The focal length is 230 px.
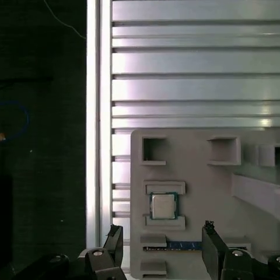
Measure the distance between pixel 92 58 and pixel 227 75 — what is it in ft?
0.663

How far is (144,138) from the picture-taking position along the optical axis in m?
0.295

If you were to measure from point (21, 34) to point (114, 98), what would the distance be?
3.932ft

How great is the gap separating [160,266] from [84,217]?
3.143 ft

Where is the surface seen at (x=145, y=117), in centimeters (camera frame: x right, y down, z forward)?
(0.8, -3.3, 33.8)

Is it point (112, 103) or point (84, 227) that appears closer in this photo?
point (112, 103)

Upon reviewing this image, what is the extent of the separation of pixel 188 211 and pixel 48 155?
3.416ft

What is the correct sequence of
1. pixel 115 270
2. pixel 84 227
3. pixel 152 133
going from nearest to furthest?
pixel 115 270, pixel 152 133, pixel 84 227

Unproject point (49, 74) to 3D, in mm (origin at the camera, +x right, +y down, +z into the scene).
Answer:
(-476, -345, 1231)

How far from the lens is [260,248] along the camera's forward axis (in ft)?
1.027

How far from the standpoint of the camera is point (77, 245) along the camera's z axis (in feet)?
3.863

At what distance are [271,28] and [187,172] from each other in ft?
0.821

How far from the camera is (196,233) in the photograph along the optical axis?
31.8 centimetres

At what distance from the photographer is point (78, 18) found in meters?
1.243

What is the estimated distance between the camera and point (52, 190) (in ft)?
3.933

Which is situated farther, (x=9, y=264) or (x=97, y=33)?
(x=9, y=264)

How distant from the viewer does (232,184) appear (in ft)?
1.041

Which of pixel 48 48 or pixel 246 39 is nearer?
pixel 246 39

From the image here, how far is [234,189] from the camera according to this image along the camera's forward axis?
1.030 feet

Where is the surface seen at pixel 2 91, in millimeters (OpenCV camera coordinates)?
(-727, -254, 1239)

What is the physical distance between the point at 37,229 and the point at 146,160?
3.685 feet

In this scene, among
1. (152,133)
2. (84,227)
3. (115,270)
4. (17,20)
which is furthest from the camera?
(17,20)

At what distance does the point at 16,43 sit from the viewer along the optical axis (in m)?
1.251
